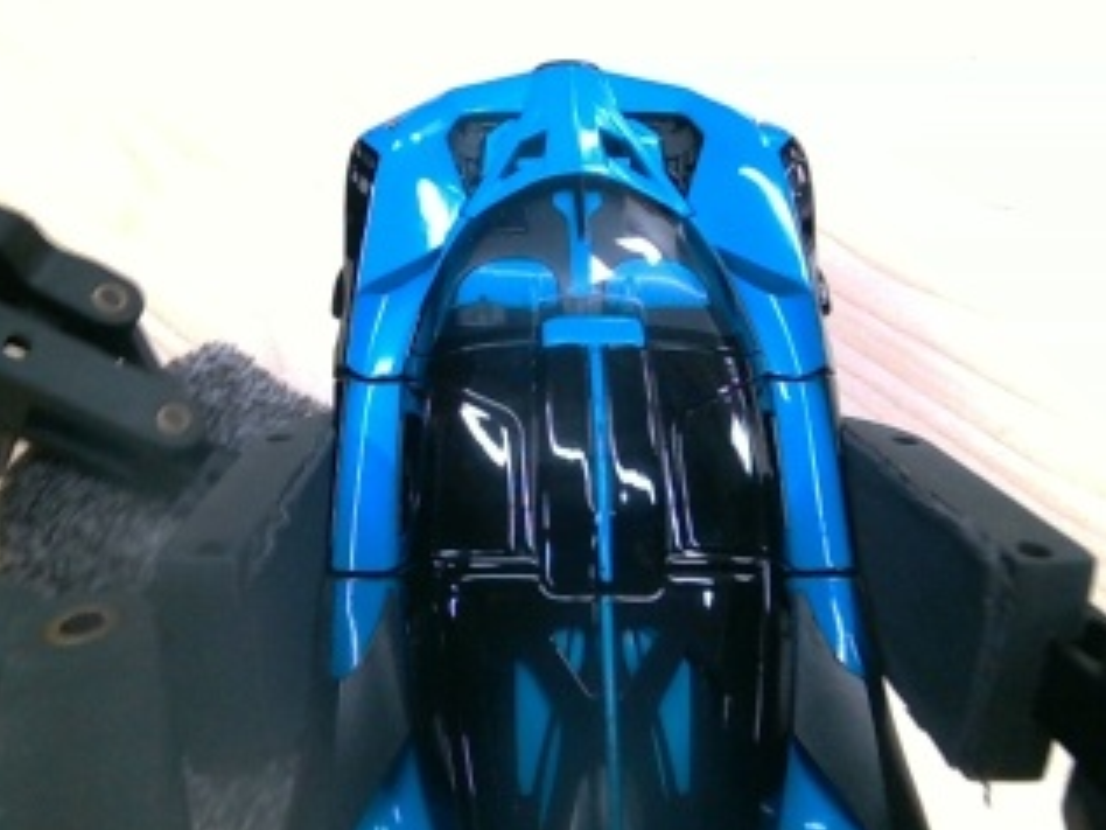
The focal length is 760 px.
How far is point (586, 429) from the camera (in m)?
0.080
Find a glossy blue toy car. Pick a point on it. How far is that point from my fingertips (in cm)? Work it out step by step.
Where the fingertips would meet: pixel (573, 464), depth ≈ 11.2 cm
Glossy blue toy car: pixel (593, 534), depth ≈ 7.8 cm
Ahead = object depth − fingertip depth = 7.8 − 11.2 = -3.4 cm
Right of the fingertips ≈ -0.1 cm
Down from the fingertips ≈ 0.5 cm
Total distance = √(ahead² + right² + down²) = √((-3.4)² + (-0.1)² + 0.5²) = 3.4 cm
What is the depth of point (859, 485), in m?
0.083
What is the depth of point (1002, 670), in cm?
6.5
